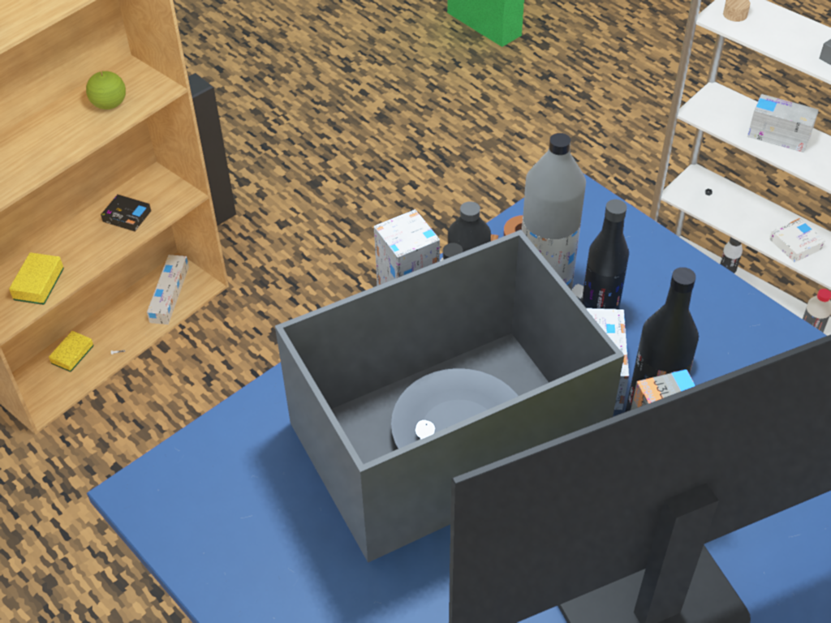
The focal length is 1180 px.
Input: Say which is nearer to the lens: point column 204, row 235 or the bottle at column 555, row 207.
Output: The bottle at column 555, row 207.
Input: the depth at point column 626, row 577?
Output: ~1.55 m.
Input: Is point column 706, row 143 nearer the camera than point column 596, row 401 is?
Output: No.
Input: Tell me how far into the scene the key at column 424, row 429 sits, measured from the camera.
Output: ~1.69 m.
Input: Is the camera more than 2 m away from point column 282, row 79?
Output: Yes.
